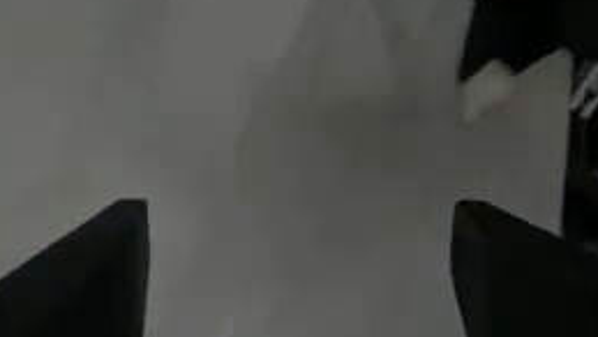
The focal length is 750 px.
(1) Distance from camera to the surface at [109, 158]: does it exceed 20 centimeters? Return JSON.
Solution: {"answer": true}
(2) Compared with the surface at [308, 328], is the surface at [550, 75] closer to the camera? Return JSON.
Solution: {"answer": false}
(3) When you look at this photo, can you tell me which of the two, the surface at [490, 88] or the surface at [529, 312], is positioned farther away from the camera that took it? Return JSON.
Solution: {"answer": "surface at [490, 88]"}
(4) Report the depth value at the surface at [181, 47]. Measure in centimetres. Return JSON.
Solution: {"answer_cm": 40.9}
(5) Find the depth of the surface at [17, 65]. Measure in centimetres. Return JSON.
Solution: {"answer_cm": 35.2}
(6) distance the surface at [308, 328] and the surface at [181, 47]
Measure in centimetres. Return JSON.
Solution: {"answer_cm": 16.5}
(7) The surface at [17, 65] from the surface at [109, 158], distance, in centimetres? Return JSON.
Solution: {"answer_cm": 6.4}
